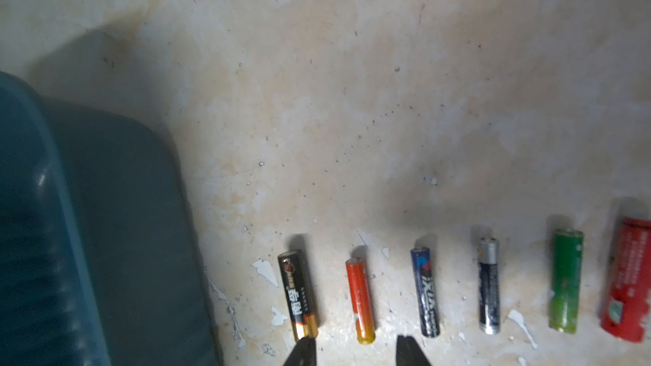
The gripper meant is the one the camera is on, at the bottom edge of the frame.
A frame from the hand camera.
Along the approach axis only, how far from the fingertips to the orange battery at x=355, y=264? It's 4.9 cm.
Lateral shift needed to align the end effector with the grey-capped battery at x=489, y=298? About 6.4 cm right, I think.
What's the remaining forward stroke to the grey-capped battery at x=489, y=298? About 3.0 cm, forward only.
